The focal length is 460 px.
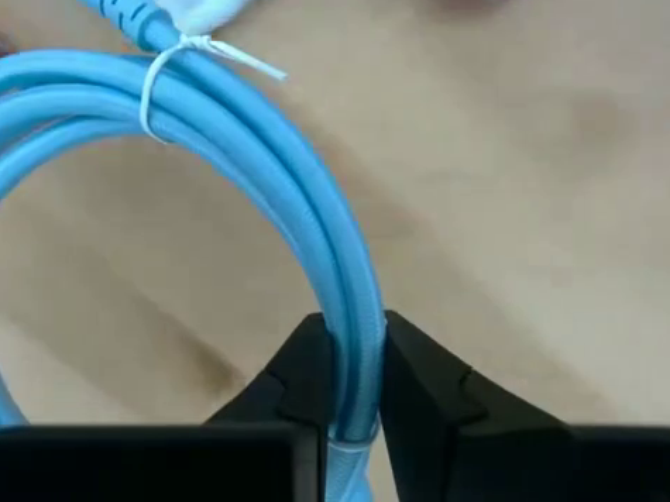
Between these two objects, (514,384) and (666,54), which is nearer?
(666,54)

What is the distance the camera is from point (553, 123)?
0.572 feet

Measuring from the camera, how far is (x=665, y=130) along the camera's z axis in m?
0.18

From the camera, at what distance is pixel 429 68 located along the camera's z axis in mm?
167

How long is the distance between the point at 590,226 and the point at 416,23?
0.10 m

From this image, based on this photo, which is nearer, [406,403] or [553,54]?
[406,403]

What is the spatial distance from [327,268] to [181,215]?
107 millimetres

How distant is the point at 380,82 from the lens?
16.7cm

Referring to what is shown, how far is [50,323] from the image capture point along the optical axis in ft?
0.60

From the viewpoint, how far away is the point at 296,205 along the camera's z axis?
85 millimetres

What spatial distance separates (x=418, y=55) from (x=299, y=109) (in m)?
0.05

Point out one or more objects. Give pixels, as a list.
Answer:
- white zip tie (198, 43)
- light blue cable coil (134, 165)

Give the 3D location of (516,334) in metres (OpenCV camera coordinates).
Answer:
(0.076, 0.035, 0.195)

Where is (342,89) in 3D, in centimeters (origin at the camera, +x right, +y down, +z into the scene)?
(0.2, -5.9, 16.7)

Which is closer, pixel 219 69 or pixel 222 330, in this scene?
pixel 219 69

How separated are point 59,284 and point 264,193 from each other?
138 mm

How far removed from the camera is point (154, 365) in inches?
7.48

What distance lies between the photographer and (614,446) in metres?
0.04
